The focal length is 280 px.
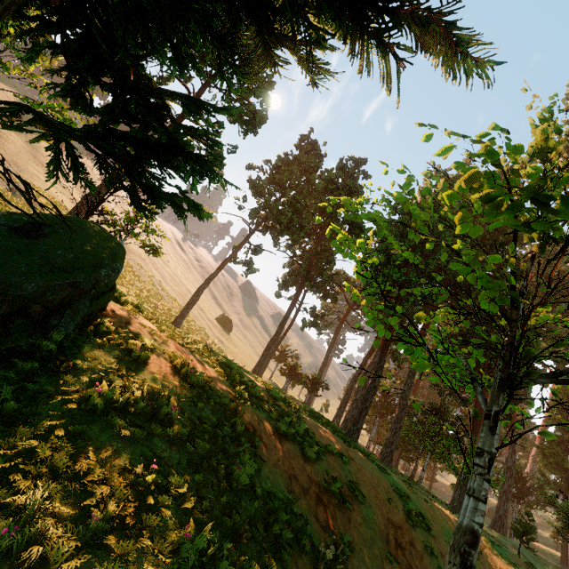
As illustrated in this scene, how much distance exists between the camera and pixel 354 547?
28.9 ft

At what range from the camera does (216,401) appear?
27.2 ft

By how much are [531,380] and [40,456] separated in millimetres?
8313

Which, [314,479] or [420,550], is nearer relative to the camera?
[314,479]

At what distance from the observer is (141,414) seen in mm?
5633

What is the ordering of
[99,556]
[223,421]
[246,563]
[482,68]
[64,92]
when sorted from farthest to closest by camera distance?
1. [223,421]
2. [246,563]
3. [64,92]
4. [99,556]
5. [482,68]

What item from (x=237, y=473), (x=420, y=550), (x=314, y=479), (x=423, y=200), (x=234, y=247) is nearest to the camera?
(x=237, y=473)

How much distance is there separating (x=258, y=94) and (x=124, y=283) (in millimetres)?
19142

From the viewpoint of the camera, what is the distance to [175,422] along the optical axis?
20.2 ft

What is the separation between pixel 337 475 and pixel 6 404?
1047 centimetres

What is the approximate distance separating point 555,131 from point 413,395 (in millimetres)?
48647

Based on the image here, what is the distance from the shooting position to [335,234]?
30625 millimetres

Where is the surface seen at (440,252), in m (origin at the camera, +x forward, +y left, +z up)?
(20.25, -11.11, 2.25)

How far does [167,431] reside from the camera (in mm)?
5676

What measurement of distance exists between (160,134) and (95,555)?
6.77 m

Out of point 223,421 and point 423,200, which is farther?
point 423,200

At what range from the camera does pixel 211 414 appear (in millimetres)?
7637

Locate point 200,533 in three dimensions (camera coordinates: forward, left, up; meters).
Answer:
(4.16, 1.23, -3.65)

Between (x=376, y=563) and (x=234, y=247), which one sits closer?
(x=376, y=563)

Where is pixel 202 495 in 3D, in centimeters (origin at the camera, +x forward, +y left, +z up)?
(513, 148, -381)

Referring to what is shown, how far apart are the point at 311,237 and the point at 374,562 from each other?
23724 mm

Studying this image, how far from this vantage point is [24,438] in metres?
4.37

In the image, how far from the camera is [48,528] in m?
3.45
